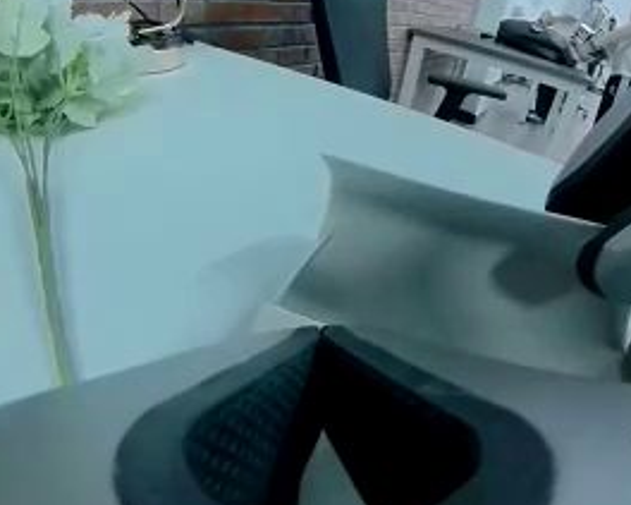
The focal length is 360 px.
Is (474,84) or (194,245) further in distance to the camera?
(474,84)

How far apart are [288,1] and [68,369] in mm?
938

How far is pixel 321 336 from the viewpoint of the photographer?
108mm

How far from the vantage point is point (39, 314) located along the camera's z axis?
0.13 metres

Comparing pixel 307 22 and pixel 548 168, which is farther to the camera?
pixel 307 22

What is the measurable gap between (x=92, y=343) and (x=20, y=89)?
0.20 meters

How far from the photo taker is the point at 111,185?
0.638 ft

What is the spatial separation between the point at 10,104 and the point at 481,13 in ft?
10.31

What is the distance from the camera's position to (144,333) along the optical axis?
0.13m

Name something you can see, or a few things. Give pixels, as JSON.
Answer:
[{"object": "case", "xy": [323, 465]}]

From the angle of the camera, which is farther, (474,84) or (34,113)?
(474,84)

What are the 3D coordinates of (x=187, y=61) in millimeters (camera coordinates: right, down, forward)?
(-174, -247, 416)

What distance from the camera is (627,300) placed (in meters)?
0.09

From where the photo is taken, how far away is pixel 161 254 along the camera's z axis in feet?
0.54

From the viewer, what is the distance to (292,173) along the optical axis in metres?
0.24

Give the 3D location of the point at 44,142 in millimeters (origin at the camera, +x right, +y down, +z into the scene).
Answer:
(-190, -66, 209)

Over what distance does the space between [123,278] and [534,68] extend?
5.375ft

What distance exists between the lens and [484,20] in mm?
2297
